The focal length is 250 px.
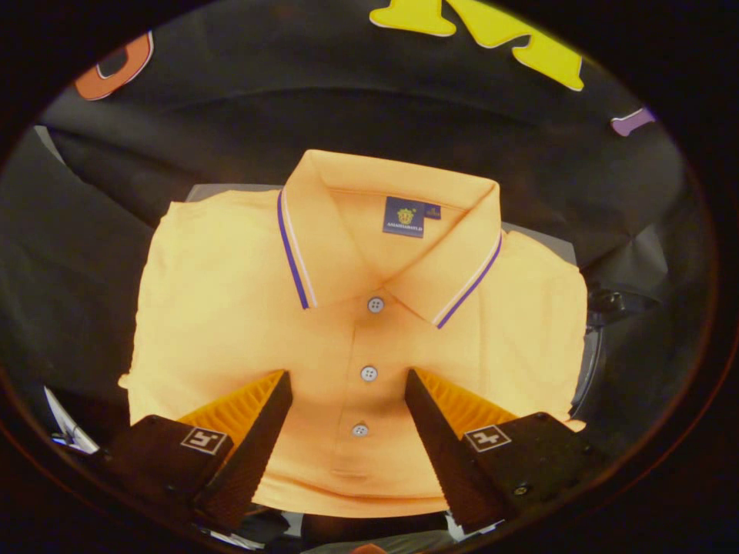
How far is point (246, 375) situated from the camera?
11.7 cm

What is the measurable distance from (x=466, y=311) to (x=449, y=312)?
0.014 metres

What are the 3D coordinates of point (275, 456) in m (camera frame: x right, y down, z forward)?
(-0.053, 0.124, 0.100)

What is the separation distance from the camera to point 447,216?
0.527ft

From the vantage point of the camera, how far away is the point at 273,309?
133 millimetres

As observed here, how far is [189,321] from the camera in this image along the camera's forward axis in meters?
0.122

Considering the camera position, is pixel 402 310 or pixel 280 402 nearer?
pixel 280 402

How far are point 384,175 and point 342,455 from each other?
202 millimetres

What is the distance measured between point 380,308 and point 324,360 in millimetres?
46

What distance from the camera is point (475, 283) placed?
147 mm

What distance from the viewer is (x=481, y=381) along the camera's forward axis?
13.1 centimetres

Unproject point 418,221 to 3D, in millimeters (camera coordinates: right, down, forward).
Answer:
(32, -41, 158)

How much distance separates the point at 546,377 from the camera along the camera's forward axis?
0.134 metres

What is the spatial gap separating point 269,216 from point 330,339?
10.0cm

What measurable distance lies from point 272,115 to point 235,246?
0.423 meters

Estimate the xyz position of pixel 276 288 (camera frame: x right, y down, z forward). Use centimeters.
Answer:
(-5.4, 0.7, 13.8)

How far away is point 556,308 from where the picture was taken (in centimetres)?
15.4

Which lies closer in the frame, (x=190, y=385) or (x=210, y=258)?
(x=190, y=385)

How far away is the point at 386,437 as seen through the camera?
11.4 cm

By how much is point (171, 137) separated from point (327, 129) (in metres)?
0.384
